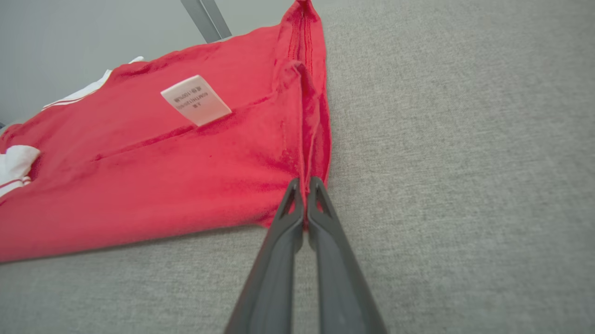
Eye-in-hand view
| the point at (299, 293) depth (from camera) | 10.2 cm |
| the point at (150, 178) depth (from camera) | 15.8 cm |
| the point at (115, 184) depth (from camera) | 16.4 cm |
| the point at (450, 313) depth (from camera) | 8.4 cm |
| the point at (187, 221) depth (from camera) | 12.9 cm |
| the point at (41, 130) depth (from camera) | 27.3 cm |
